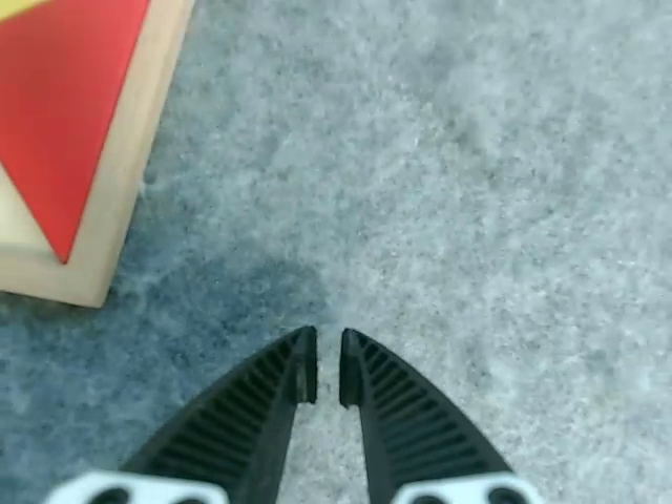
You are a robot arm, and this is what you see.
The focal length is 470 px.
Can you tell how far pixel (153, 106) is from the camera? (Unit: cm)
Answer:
Its depth is about 13.5 cm.
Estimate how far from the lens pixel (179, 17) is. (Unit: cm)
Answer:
That's 13.9 cm.
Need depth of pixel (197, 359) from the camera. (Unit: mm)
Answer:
Estimated at 132 mm.
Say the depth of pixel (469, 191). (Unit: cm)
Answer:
15.2 cm from the camera.
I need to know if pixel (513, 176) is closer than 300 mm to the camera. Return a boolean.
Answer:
true
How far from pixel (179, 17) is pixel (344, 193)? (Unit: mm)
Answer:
Just about 71 mm.
